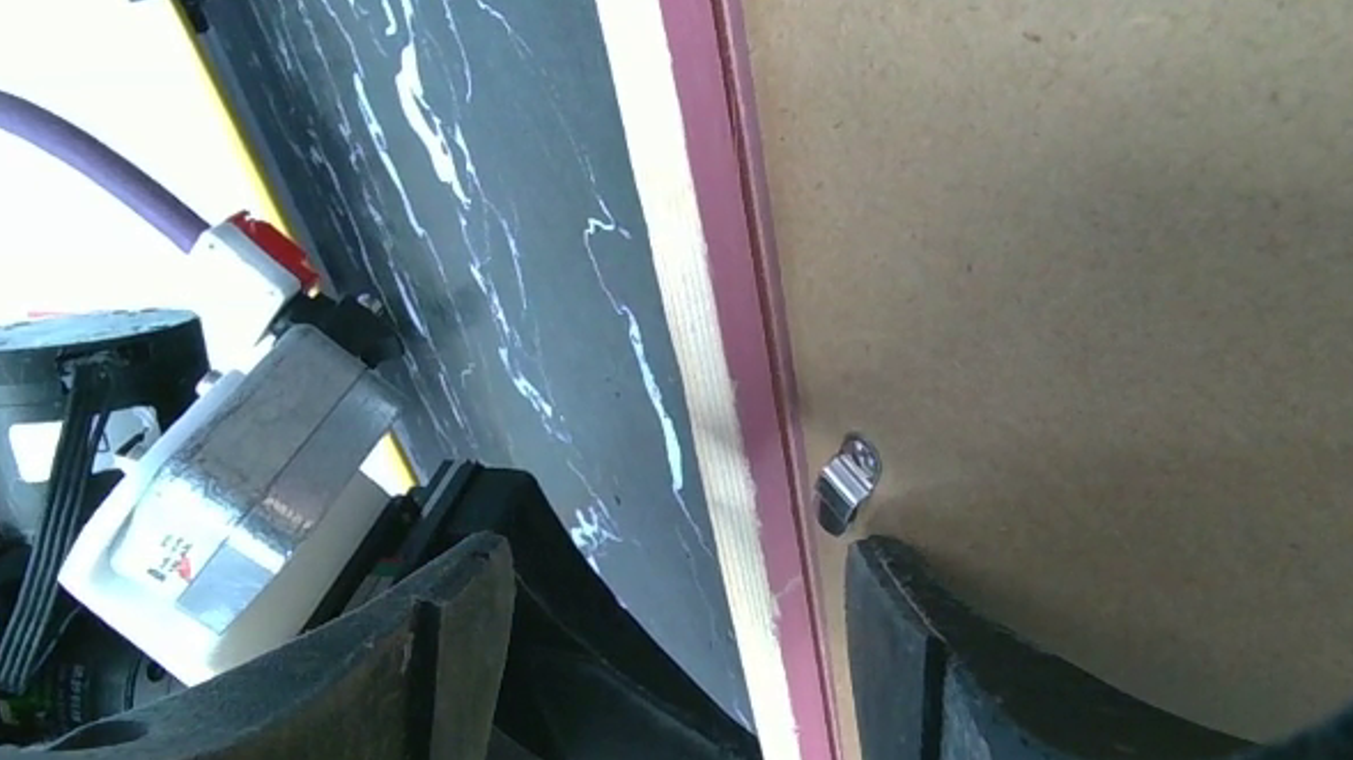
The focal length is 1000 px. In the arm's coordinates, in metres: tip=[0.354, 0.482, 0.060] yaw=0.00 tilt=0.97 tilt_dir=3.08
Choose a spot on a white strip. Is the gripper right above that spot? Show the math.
White strip: at (706, 377)
Going straight down, the gripper lands at: (767, 505)
Error right in the picture: about -0.013 m
Error up in the picture: about 0.018 m
Picture right, in the arm's axes = (cos(yaw), sin(yaw)) = (cos(0.00), sin(0.00)) = (1.000, 0.000)
Picture up, in the arm's axes = (-sin(yaw), cos(yaw)) = (0.000, 1.000)
Move = error right * picture right + error up * picture up = -0.013 * (1.000, 0.000) + 0.018 * (0.000, 1.000) = (-0.013, 0.018) m
New position = tip + move = (0.354, 0.482) + (-0.013, 0.018) = (0.341, 0.500) m
Length of the move = sqrt((-0.013)^2 + 0.018^2) = 0.022 m
Lined up (within 0.02 m)? 0.022 >= 0.02, so no
